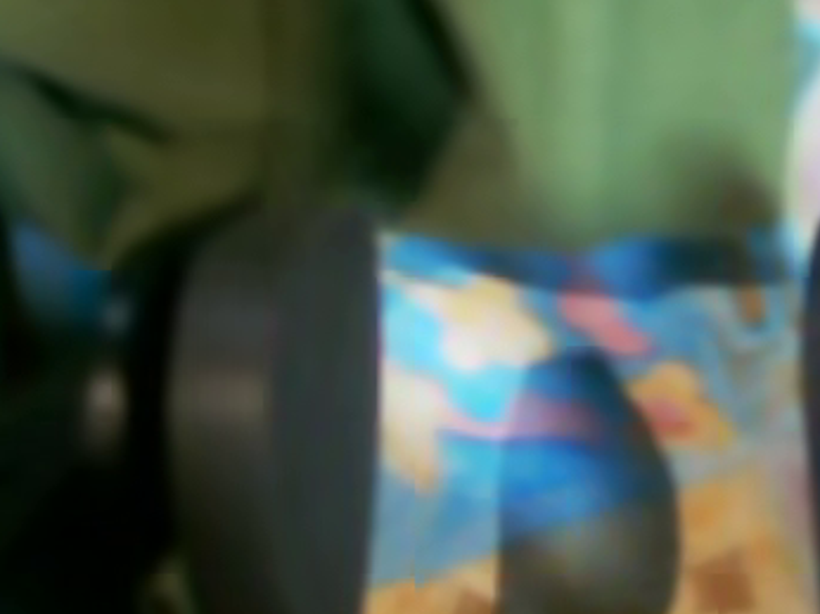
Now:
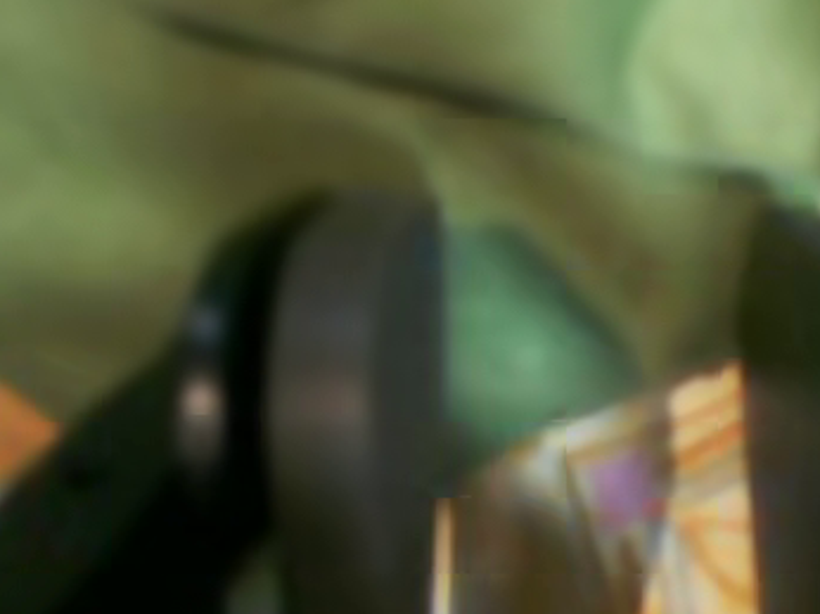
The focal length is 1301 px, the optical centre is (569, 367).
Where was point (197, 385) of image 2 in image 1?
on the gripper
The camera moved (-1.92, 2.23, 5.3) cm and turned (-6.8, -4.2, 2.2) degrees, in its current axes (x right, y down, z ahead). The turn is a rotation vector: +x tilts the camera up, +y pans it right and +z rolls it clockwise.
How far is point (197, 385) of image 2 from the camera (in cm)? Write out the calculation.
Match in image 1: it moves with the camera, so can't triangulate
Depth ≈ 8.5 cm
